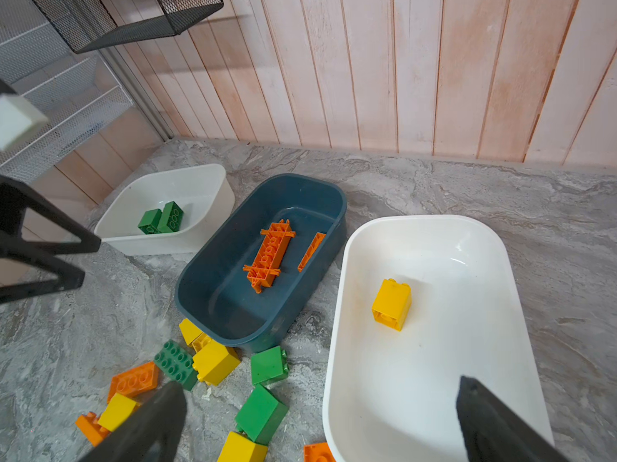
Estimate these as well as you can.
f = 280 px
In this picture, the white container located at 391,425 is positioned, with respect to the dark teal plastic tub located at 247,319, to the right.
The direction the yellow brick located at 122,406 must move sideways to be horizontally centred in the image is right.
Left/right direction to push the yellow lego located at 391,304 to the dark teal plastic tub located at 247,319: left.
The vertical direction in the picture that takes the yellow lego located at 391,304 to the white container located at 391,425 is down.
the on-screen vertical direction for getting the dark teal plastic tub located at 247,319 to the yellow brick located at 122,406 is down
